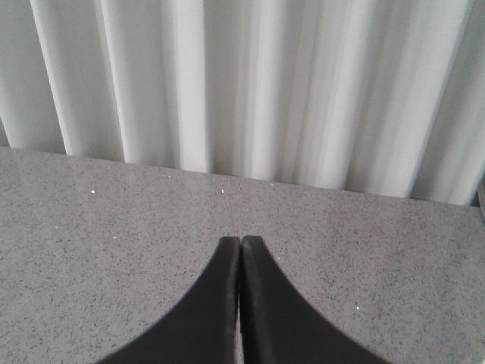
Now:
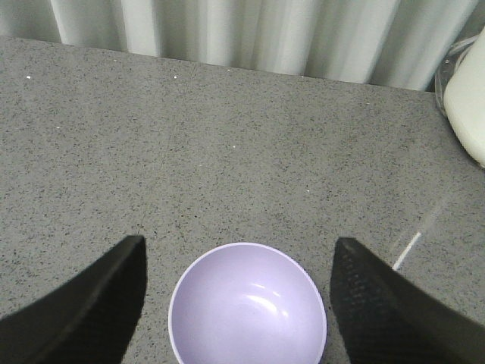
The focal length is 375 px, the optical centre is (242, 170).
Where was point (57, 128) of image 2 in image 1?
[114, 238]
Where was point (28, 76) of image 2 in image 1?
[92, 191]
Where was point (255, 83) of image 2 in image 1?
[297, 196]
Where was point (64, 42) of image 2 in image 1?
[126, 161]
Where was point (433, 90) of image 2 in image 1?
[478, 205]
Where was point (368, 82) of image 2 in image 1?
[410, 196]
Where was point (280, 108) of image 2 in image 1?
[323, 221]
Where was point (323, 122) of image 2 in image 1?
[367, 235]
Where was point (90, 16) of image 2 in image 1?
[151, 139]
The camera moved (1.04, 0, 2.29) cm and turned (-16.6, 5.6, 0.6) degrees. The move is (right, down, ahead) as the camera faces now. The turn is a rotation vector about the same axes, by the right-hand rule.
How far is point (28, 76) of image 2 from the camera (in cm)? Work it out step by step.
Same point in image 1: (92, 191)
Lens distortion: small
With the camera's turn undone = (92, 191) rotated by (16.6, -5.6, -0.6) degrees = (42, 81)
Shift in x = 42 - 28 = 14 px
Pixels from centre = 42 - 242 = -200 px
Depth = (focal length × move right - pixels from centre × move ahead) / shift = (375 × 1.04 - (-200) × 2.29) / 14 = (390 - (-458)) / 14 = 848 / 14 = 60.6 cm
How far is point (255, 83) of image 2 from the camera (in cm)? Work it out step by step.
Same point in image 1: (297, 196)
Lens distortion: small
With the camera's turn undone = (297, 196) rotated by (16.6, -5.6, -0.6) degrees = (260, 86)
Shift in x = 260 - 255 = 5 px, too small to triangulate
Depth by eye ≈ 63.3 cm
